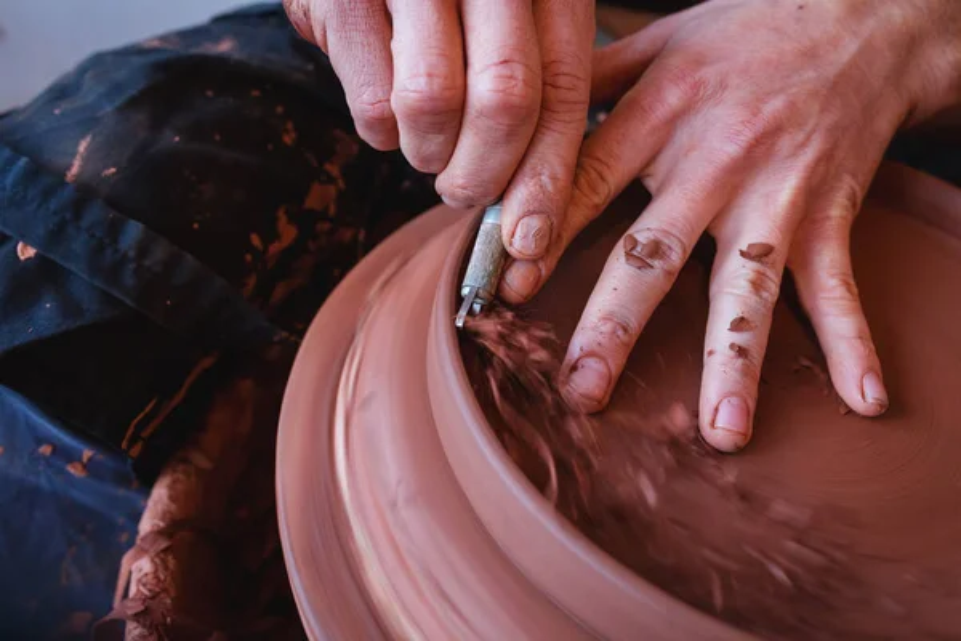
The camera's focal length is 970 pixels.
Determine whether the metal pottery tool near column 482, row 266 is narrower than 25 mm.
yes

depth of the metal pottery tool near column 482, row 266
Depth: 29.3 cm.

